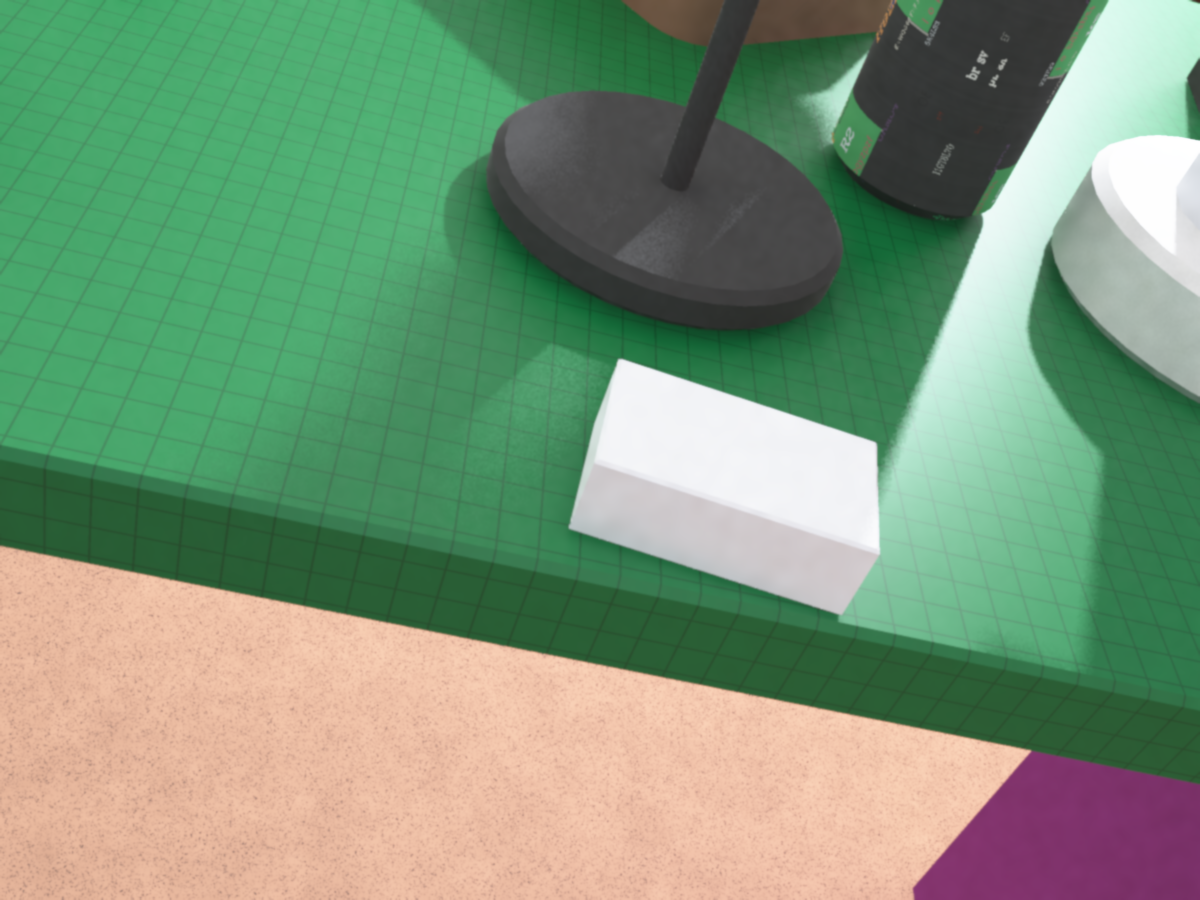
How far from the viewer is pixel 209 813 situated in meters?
1.23

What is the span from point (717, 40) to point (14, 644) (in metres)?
1.18

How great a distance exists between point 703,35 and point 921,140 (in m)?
0.11

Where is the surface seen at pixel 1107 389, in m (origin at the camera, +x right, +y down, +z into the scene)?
(0.155, -0.018, 0.396)

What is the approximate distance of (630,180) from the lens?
0.38m

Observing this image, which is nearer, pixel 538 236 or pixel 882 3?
pixel 538 236

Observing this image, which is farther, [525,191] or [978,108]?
[978,108]

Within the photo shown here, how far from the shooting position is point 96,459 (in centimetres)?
26.2

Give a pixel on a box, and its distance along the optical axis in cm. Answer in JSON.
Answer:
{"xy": [730, 488], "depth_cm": 27.7}

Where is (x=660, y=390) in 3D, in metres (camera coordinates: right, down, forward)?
(0.014, -0.014, 0.295)

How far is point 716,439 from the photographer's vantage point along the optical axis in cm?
28.8

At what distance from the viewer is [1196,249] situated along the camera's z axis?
0.40 m

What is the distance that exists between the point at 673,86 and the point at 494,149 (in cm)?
11.6

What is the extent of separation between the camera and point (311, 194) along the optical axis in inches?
13.85

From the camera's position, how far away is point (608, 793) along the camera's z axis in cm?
137.6

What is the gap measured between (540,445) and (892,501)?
0.09 meters

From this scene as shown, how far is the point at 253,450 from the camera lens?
27.7cm
